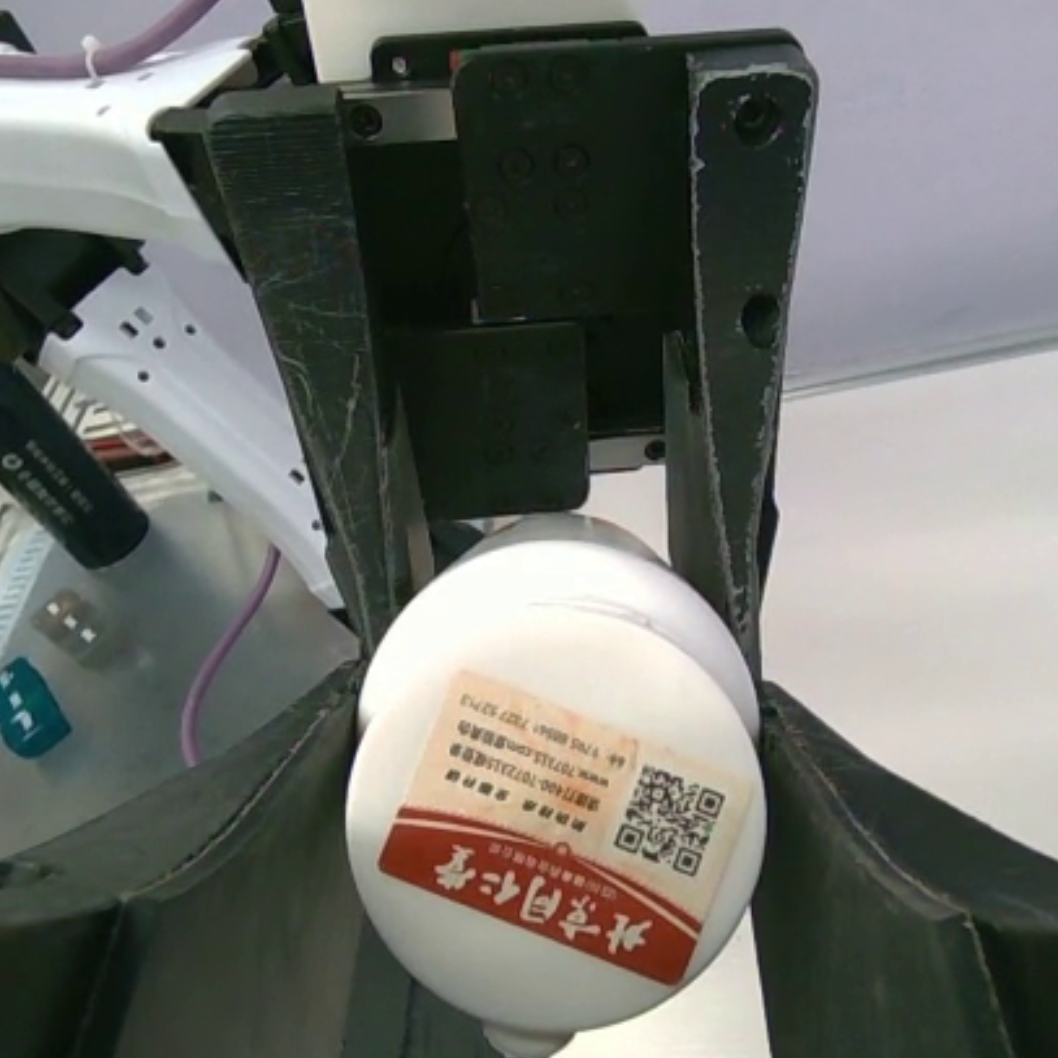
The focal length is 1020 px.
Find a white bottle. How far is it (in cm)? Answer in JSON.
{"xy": [554, 820], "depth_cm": 9.4}
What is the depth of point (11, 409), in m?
0.744
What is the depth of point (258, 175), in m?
0.163
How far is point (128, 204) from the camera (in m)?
0.347
